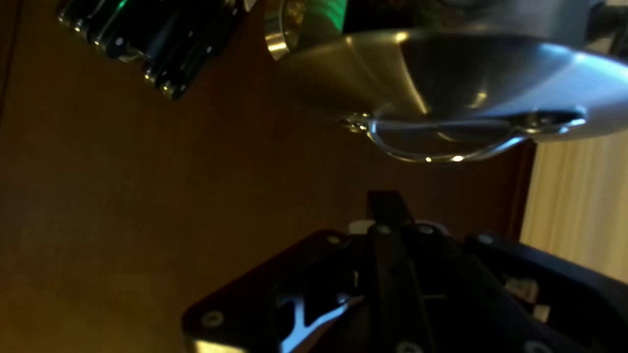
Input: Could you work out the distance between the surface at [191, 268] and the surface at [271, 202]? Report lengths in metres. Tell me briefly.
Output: ~0.113 metres
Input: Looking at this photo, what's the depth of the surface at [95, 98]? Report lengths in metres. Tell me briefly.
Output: 0.383 metres, roughly.
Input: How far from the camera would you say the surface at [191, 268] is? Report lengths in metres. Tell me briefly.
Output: Maybe 0.393 metres.
